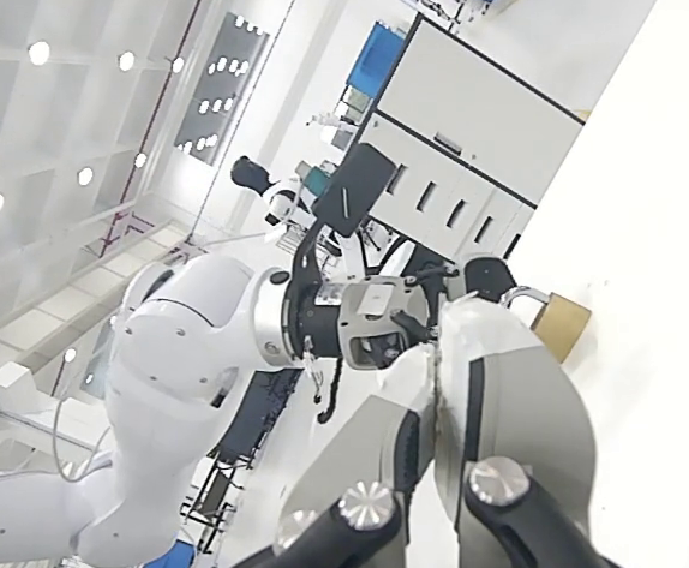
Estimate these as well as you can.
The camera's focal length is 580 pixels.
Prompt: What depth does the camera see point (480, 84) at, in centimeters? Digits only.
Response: 205.8

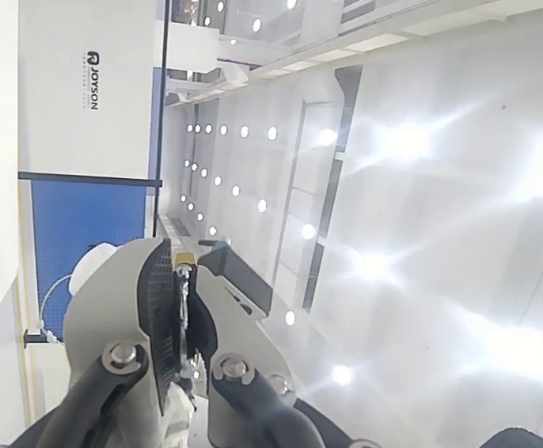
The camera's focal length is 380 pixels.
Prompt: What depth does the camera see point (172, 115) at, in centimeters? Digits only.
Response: 878.1

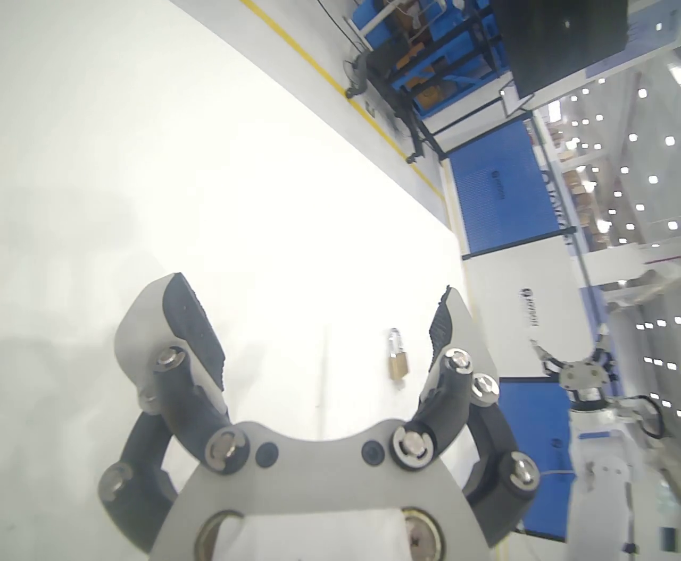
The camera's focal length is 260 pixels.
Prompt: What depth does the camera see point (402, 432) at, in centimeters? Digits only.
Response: 6.2

